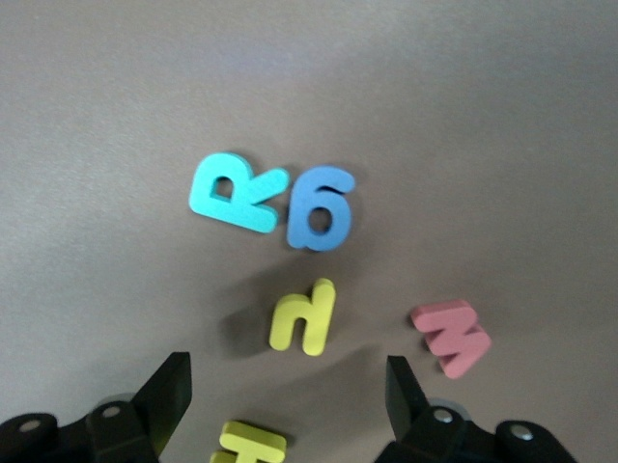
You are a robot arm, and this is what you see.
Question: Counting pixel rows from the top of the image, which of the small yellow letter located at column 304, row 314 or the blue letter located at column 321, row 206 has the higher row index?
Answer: The small yellow letter

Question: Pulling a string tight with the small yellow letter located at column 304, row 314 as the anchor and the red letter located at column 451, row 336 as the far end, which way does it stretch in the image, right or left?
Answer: Right

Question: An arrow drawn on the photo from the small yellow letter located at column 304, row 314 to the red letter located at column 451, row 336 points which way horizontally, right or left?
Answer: Right

